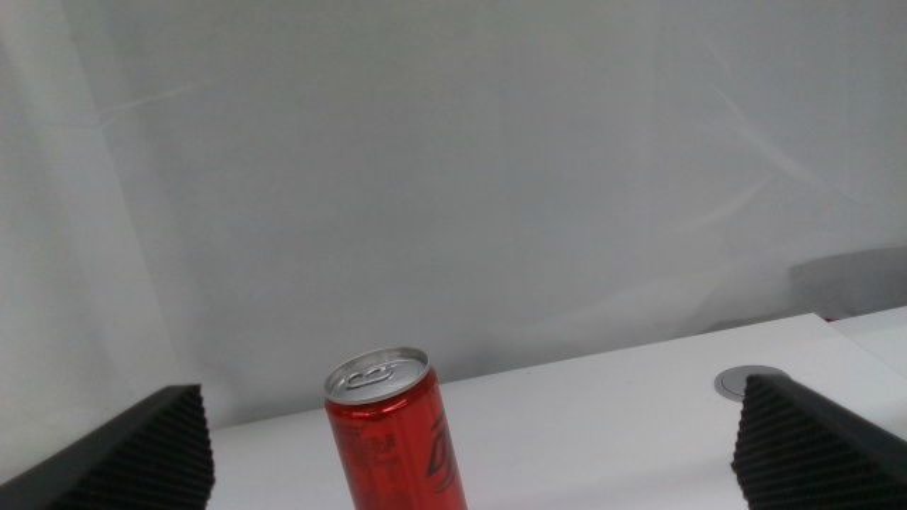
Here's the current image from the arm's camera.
How far in the gripper's pointing direction does the red can lie beyond the fingertips?

15.1 cm.

What lateral offset separates the red can from the gripper's fingertips?

3.8 cm to the left.

